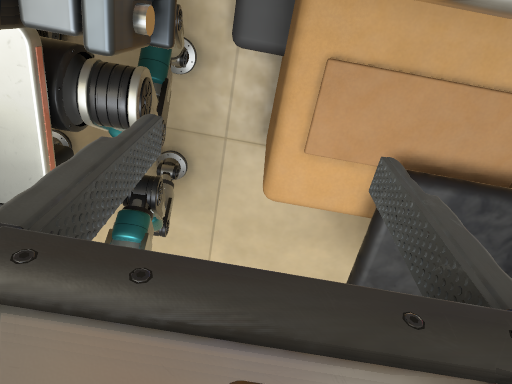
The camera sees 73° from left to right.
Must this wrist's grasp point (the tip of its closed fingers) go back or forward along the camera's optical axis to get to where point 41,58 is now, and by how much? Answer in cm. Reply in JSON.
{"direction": "forward", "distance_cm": 19.5}

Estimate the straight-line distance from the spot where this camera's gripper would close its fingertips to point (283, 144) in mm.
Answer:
488

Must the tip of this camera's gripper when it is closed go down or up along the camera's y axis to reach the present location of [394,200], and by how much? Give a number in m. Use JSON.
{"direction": "down", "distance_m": 0.026}

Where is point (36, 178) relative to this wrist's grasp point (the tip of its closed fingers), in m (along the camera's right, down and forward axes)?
(-0.299, 0.004, 0.251)

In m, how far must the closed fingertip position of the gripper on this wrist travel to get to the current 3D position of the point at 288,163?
0.502

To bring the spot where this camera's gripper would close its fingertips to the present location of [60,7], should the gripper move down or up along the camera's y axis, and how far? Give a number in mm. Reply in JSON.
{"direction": "up", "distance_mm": 74}

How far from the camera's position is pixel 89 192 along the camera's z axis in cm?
12.2

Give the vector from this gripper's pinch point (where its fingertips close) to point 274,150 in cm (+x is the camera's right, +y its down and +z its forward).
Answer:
(3.0, -6.2, 49.7)

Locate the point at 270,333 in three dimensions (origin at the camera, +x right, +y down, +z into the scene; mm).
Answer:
(3, 26, 65)

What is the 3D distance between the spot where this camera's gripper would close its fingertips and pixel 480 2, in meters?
0.168

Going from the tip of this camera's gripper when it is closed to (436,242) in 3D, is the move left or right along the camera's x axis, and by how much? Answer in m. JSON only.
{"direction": "right", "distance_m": 0.061}

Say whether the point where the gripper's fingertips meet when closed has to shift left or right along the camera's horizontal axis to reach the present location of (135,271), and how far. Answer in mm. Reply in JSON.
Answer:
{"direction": "left", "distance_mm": 33}

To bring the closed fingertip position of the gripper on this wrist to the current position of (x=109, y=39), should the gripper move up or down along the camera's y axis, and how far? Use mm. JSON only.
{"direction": "up", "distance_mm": 53}

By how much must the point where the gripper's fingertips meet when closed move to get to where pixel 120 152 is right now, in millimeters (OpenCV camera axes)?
(-66, 5, -60)

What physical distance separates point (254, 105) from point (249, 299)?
1002 mm

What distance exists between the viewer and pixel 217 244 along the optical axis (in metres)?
1.280

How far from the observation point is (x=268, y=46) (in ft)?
2.718

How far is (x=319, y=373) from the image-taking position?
0.058 m

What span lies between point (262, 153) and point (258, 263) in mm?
446

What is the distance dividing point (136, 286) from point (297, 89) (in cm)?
61.2
